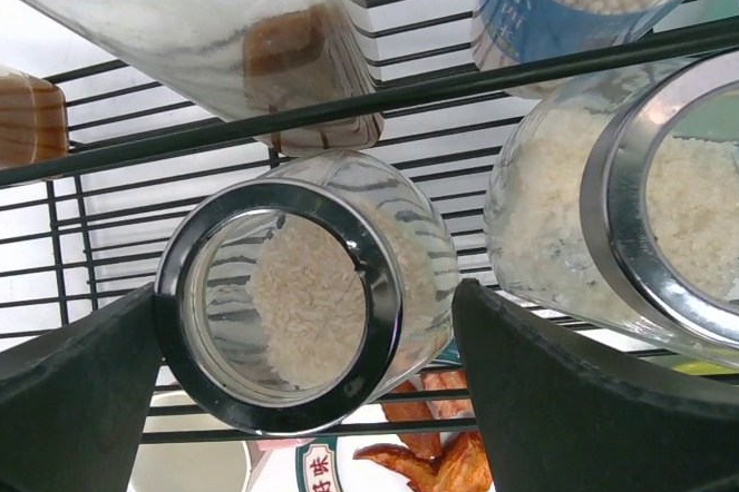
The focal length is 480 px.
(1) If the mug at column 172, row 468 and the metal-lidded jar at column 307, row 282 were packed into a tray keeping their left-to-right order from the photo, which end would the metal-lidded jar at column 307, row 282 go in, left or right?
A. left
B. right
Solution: B
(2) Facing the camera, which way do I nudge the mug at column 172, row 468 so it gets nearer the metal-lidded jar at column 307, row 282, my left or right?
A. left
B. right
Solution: A
